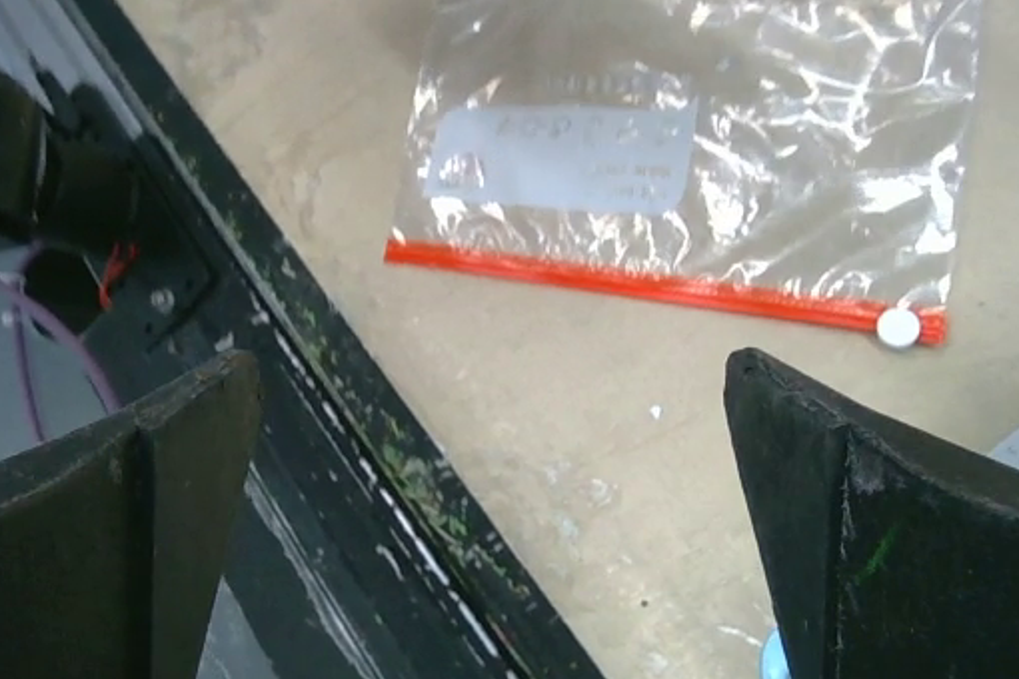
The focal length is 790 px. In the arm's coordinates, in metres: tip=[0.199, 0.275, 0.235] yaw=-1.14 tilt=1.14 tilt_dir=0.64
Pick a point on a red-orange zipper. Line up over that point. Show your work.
Red-orange zipper: pixel (836, 312)
Where the gripper would land: (706, 410)
Gap right in the picture ≈ 0.057 m
Gap up in the picture ≈ 0.039 m
Picture right, in the arm's axes = (cos(yaw), sin(yaw)) = (cos(-1.14), sin(-1.14)) = (0.418, -0.909)
Picture up, in the arm's axes = (-sin(yaw), cos(yaw)) = (0.909, 0.418)
Move = gap right * picture right + gap up * picture up = 0.057 * (0.418, -0.909) + 0.039 * (0.909, 0.418) = (0.059, -0.036) m
New position = tip + move = (0.199, 0.275) + (0.059, -0.036) = (0.258, 0.239) m
Distance to move = sqrt(0.059^2 + (-0.036)^2) = 0.069 m
Lined up to begin with (within 0.02 m)? 0.069 >= 0.02, so no
